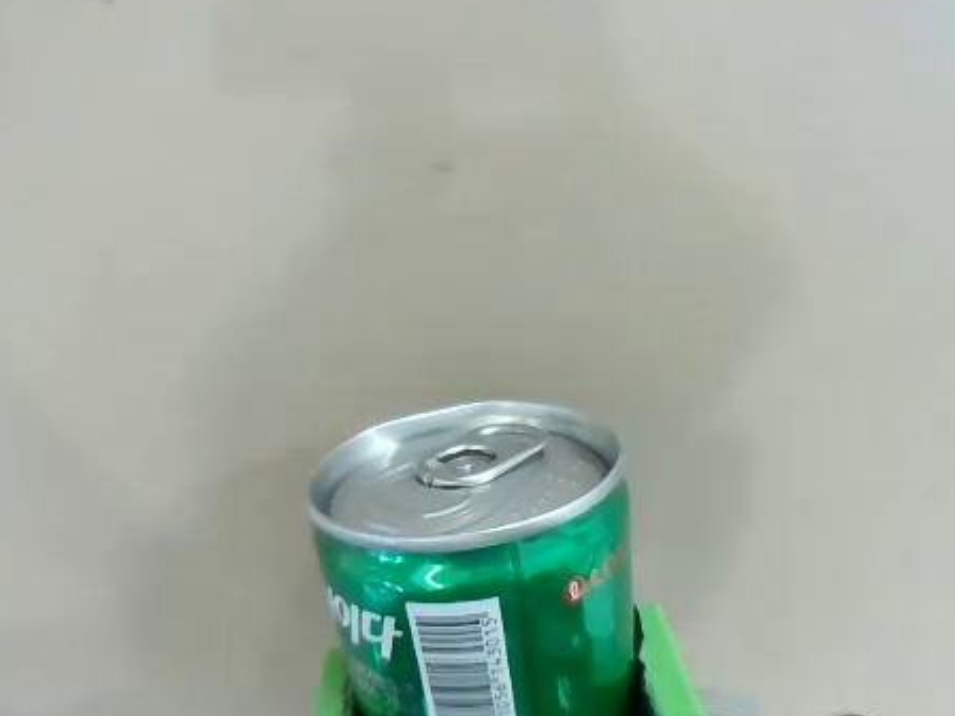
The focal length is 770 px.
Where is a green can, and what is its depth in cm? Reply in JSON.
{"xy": [467, 521], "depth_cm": 10.9}
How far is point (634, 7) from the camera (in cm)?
14.0
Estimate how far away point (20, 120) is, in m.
0.14
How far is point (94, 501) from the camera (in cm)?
17.2
